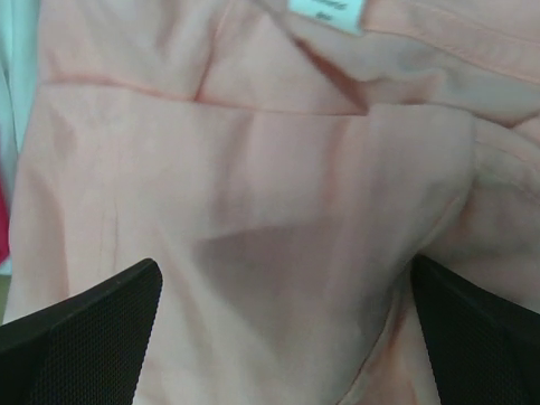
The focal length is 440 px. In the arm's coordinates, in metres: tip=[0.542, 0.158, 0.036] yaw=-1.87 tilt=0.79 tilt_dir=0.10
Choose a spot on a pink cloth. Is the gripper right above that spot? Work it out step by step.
Pink cloth: at (220, 135)
Where the gripper would land: (294, 261)
Error right in the image ≈ -0.029 m
Error up in the image ≈ 0.044 m
Image right, in the arm's axes = (cos(yaw), sin(yaw)) = (cos(-1.87), sin(-1.87)) = (-0.295, -0.956)
Image up, in the arm's axes = (-sin(yaw), cos(yaw)) = (0.956, -0.295)
Move = error right × image right + error up × image up = -0.029 × (-0.295, -0.956) + 0.044 × (0.956, -0.295) = (0.051, 0.015) m
Goal = tip + move = (0.542, 0.158) + (0.051, 0.015) = (0.593, 0.173) m
Distance to move = √(0.051² + 0.015²) = 0.053 m
Lined up (within 0.02 m)? 0.053 ≥ 0.02, so no
